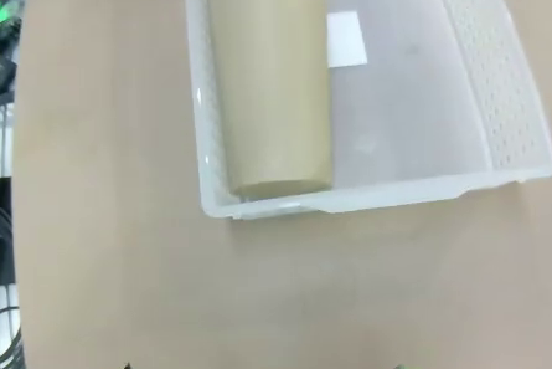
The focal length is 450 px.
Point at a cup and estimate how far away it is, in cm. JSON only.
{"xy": [269, 68], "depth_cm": 24.9}
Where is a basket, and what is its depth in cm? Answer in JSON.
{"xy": [481, 92], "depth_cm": 30.6}
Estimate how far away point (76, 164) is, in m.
0.347
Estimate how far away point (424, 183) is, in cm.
27.4
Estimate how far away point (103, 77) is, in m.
0.356
